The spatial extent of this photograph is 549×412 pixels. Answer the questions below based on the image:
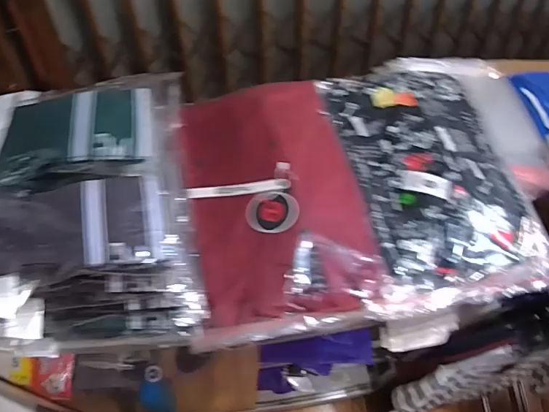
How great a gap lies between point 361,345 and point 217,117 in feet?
2.066

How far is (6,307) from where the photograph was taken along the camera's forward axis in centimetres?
38.9

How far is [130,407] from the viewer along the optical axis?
1366mm

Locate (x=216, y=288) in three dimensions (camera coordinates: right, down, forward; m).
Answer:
(-0.071, 0.102, 0.549)

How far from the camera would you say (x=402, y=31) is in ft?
5.708

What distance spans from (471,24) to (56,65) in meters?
1.814

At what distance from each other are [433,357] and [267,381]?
0.422 meters

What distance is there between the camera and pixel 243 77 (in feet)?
6.195

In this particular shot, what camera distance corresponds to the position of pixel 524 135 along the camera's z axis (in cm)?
90.8

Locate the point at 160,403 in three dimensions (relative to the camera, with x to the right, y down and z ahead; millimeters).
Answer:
(-375, 701, 1432)

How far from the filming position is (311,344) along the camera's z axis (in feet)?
3.301

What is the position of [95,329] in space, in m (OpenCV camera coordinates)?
(-0.219, 0.159, 0.517)

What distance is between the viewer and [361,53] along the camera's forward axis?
181.8 cm

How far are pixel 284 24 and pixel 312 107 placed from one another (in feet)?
3.611

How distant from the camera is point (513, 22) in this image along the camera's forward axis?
174.7 cm

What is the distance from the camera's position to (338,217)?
1.947 ft
